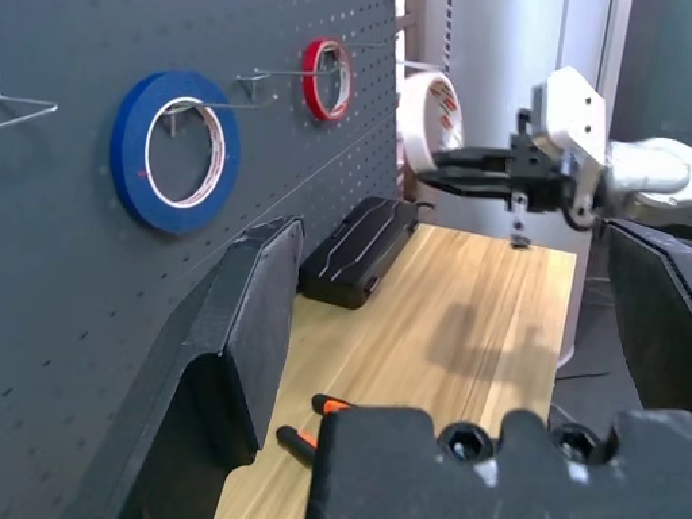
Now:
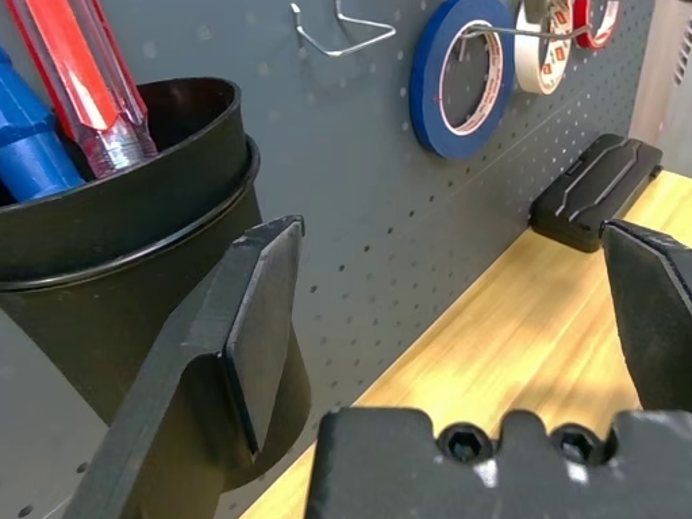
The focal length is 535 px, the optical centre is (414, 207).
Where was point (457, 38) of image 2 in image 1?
[161, 114]
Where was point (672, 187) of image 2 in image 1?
[429, 237]
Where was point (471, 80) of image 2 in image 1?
[191, 154]
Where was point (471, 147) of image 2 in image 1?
[199, 219]
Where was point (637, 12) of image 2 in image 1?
[377, 88]
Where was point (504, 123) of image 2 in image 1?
[240, 193]
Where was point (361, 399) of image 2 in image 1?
hidden
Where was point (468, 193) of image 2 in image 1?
[212, 266]
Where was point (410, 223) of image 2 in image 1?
[139, 303]
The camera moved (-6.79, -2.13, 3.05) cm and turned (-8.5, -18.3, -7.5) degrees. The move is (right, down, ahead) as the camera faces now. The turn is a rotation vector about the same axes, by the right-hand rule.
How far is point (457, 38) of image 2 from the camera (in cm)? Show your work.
Same point in image 1: (161, 114)
Lens distortion: small
Without the rotation = (161, 114) rotated by (8.5, 18.3, 7.5) degrees = (360, 21)
Parallax in x = 360 - 457 = -97 px
Pixels from centre = 360 - 414 = -54 px
Depth = (focal length * move right - pixels from centre * move ahead) / parallax = (535 * (-6.79) - (-54) * 3.05) / (-97) = (-3632.65 - (-164.7)) / (-97) = -3467.95 / (-97) = 35.8 cm
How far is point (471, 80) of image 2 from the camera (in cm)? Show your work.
Same point in image 1: (191, 154)
Lens distortion: small
Without the rotation = (191, 154) rotated by (8.5, 18.3, 7.5) degrees = (383, 62)
Parallax in x = 383 - 471 = -88 px
Pixels from centre = 383 - 414 = -31 px
Depth = (focal length * move right - pixels from centre * move ahead) / parallax = (535 * (-6.79) - (-31) * 3.05) / (-88) = (-3632.65 - (-94.55)) / (-88) = -3538.1 / (-88) = 40.2 cm
